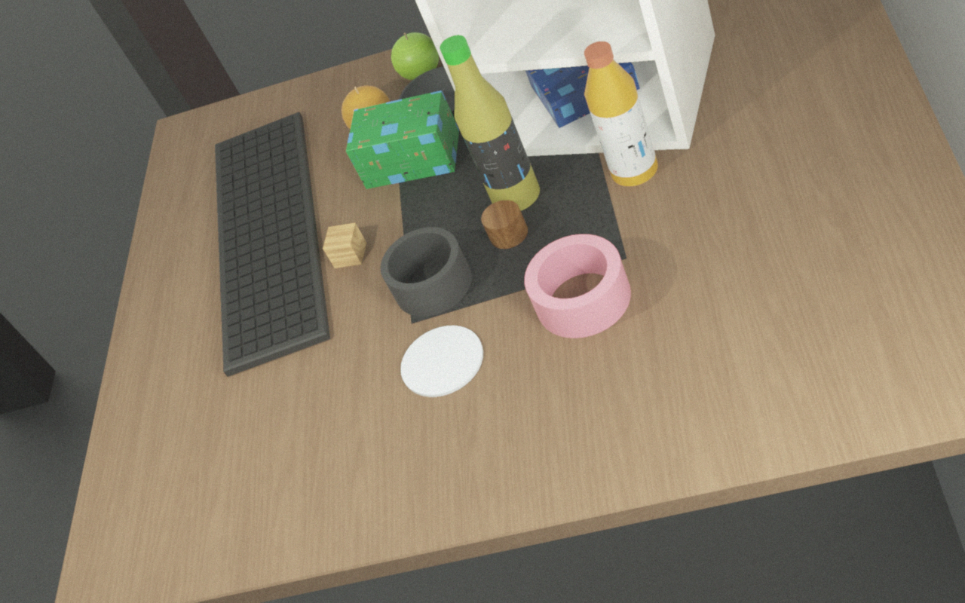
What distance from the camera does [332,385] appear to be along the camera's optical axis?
1.344 m

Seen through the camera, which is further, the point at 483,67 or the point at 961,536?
the point at 961,536

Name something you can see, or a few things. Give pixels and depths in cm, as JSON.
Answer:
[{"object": "cylinder", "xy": [504, 224], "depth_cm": 137.4}, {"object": "cube", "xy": [344, 245], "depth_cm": 143.5}]

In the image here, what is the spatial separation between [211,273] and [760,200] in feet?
2.257

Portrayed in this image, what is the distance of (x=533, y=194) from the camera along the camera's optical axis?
142.7 centimetres

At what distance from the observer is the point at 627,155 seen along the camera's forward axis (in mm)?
1363

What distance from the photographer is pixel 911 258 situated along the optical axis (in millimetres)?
1206

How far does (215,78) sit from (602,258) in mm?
2286

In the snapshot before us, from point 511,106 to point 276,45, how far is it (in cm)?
225.6

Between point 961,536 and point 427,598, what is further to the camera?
point 427,598

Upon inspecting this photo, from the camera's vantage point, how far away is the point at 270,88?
1768 millimetres

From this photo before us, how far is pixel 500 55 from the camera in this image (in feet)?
4.564

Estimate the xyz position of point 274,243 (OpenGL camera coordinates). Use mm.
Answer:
(-261, 73, -1511)

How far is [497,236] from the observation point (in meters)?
1.382

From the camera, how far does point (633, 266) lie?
131.7 cm

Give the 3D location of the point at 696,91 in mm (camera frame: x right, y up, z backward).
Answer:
(254, 250, -1437)

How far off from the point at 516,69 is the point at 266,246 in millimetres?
388
